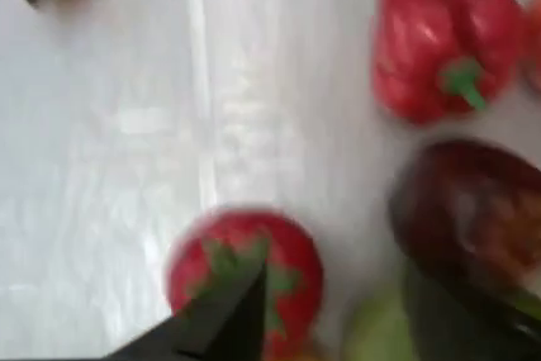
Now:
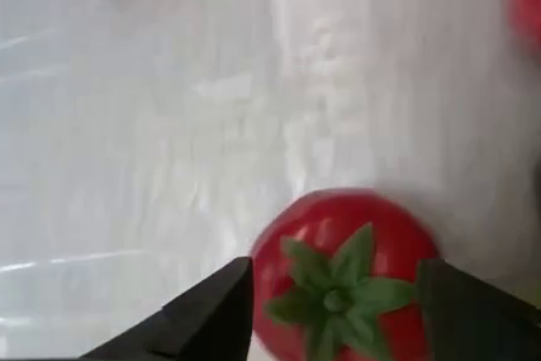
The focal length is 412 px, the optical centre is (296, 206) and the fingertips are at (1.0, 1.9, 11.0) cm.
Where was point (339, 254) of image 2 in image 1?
[245, 254]
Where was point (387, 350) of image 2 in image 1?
[283, 326]
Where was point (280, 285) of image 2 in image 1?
[199, 272]
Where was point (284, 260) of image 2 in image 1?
[205, 256]
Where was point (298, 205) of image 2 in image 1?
[219, 220]
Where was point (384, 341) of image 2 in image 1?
[281, 319]
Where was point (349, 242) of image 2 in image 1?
[253, 245]
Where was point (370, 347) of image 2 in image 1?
[276, 324]
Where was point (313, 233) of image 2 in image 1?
[226, 238]
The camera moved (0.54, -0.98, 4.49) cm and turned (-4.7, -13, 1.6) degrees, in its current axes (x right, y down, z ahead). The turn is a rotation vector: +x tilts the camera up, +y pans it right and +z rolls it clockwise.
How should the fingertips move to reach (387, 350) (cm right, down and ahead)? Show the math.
Same point in image 1: (283, 326)
Lens distortion: small
Without the rotation = (283, 326) rotated by (4.7, 13, -1.6) degrees = (380, 291)
Parallax in y = 291 − 350 = -59 px
Pixels from centre = 291 − 206 = 85 px
Depth = (focal length × move down − pixels from centre × move ahead) / parallax = (412 × (-0.98) − 85 × 4.49) / (-59) = (-403.76 − 381.65) / (-59) = -785.41 / (-59) = 13.3 cm
Right of the camera = (x − centre x) × depth / focal length = (387 − 296) × 13.3 / 412 = 2.9 cm
Down from the camera = (y − centre y) × depth / focal length = (350 − 206) × 13.3 / 412 = 4.6 cm
From the fingertips = (right, down, depth) − fingertips = (2.9, 4.6, 13.3) − (1.0, 1.9, 11.0) = (1.9, 2.7, 2.3) cm
Is that point where the fingertips would close? no
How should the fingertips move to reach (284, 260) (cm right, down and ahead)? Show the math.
Same point in image 1: (205, 256)
Lens distortion: small
Without the rotation = (205, 256) rotated by (4.7, 13, -1.6) degrees = (301, 222)
Parallax in y = 222 − 260 = -38 px
Pixels from centre = 222 − 206 = 16 px
Depth = (focal length × move down − pixels from centre × move ahead) / parallax = (412 × (-0.98) − 16 × 4.49) / (-38) = (-403.76 − 71.84) / (-38) = -475.6 / (-38) = 12.5 cm
Right of the camera = (x − centre x) × depth / focal length = (284 − 296) × 12.5 / 412 = -0.4 cm
Down from the camera = (y − centre y) × depth / focal length = (260 − 206) × 12.5 / 412 = 1.6 cm
From the fingertips = (right, down, depth) − fingertips = (-0.4, 1.6, 12.5) − (1.0, 1.9, 11.0) = (-1.4, -0.3, 1.5) cm
Is that point where the fingertips would close? no
